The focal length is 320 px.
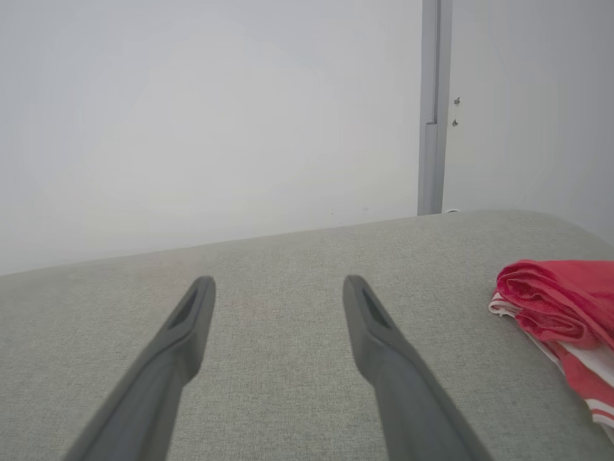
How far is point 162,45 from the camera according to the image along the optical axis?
0.509 meters

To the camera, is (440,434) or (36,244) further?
(36,244)

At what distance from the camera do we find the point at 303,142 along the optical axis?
23.75 inches

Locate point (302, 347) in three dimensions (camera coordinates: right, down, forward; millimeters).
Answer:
(-3, 96, 261)

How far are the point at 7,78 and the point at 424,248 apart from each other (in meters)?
0.751

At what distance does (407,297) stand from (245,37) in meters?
0.486

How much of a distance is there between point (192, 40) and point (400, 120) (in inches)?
15.55

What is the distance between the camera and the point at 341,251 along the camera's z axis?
39.2 cm

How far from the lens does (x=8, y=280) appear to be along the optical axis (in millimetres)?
472

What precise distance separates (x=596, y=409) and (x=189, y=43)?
2.108 feet

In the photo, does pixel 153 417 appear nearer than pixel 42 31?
Yes

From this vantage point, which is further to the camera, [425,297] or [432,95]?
[432,95]

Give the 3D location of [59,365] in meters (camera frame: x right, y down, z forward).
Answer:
(-0.234, 0.129, 0.271)

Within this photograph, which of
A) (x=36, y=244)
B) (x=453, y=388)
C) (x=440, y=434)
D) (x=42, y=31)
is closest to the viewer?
(x=440, y=434)

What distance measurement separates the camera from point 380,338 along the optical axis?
8.0 cm

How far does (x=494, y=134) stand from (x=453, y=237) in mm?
353

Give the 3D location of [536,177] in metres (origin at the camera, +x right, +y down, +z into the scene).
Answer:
(0.462, -0.107, 0.677)

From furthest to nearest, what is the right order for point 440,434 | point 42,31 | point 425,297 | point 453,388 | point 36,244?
1. point 36,244
2. point 42,31
3. point 425,297
4. point 453,388
5. point 440,434

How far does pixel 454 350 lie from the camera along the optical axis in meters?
0.246

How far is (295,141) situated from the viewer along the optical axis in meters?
0.602

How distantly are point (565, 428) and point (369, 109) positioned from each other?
0.521 meters

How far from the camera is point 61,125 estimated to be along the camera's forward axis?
1.785 feet

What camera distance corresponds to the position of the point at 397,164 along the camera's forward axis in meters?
0.637
